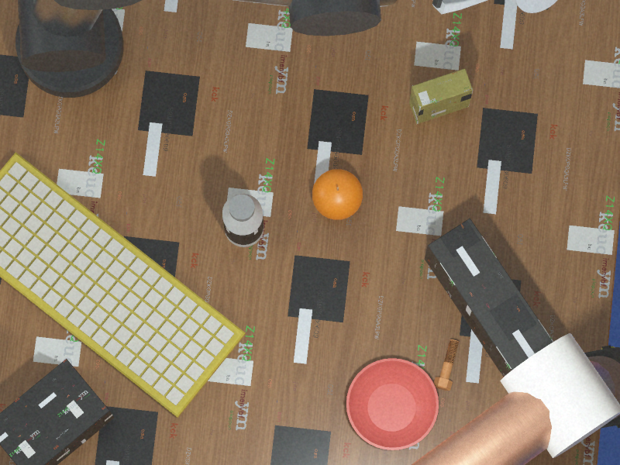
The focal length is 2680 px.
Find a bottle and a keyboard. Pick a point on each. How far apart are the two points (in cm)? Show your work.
Bottle: at (242, 220), depth ≈ 314.1 cm
Keyboard: at (108, 290), depth ≈ 323.2 cm
Offset in the image plane ≈ 18.5 cm
Depth offset = 323.2 − 314.1 = 9.1 cm
Total distance = √(offset in the image plane² + depth offset²) = √(18.5² + 9.1²) = 20.6 cm
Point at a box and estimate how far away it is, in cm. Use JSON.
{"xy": [440, 96], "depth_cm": 320.3}
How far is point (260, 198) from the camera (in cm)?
326.9
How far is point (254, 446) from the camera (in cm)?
321.2
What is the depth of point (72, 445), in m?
3.163
